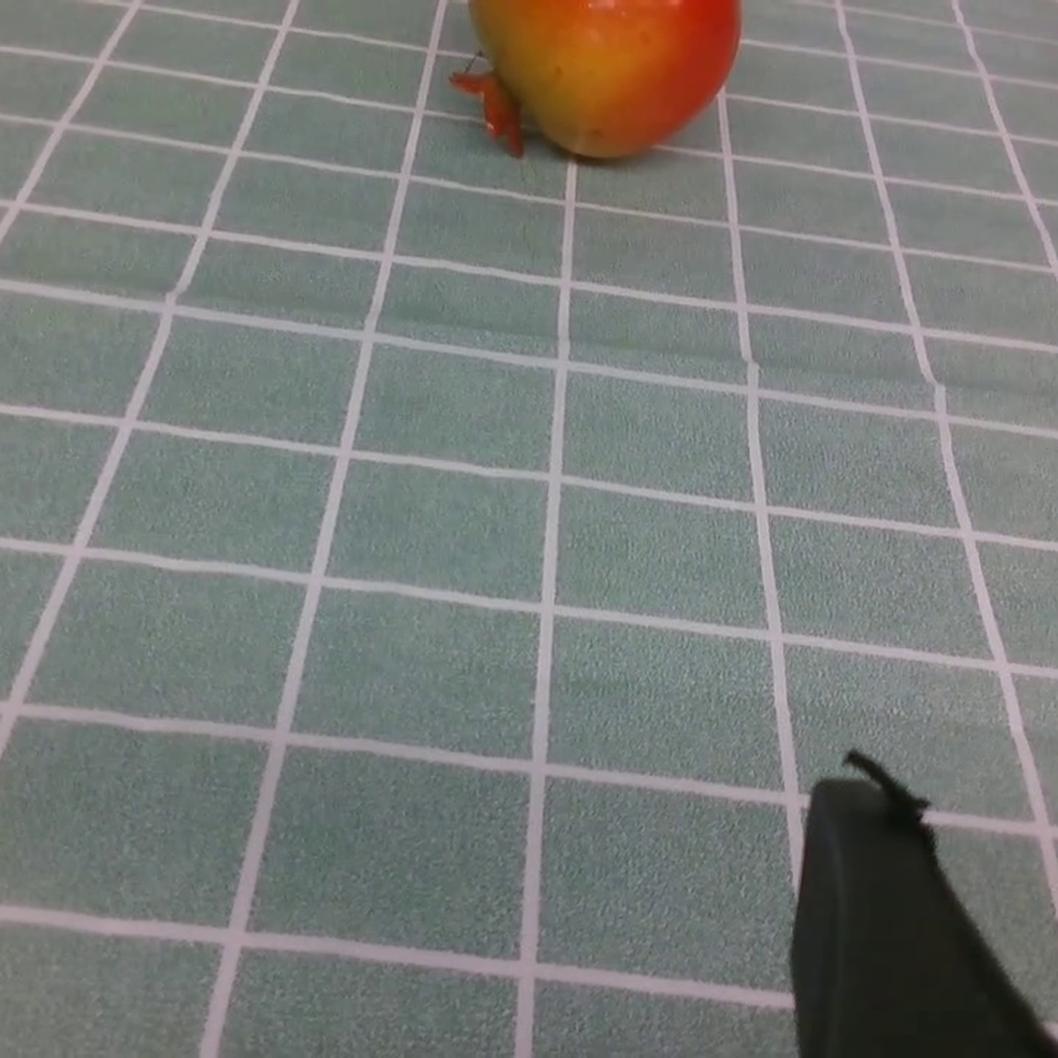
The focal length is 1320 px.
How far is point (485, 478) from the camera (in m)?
0.30
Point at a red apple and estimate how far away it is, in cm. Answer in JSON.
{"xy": [609, 66], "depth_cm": 36.2}
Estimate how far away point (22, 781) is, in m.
0.23
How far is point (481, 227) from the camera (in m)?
0.37
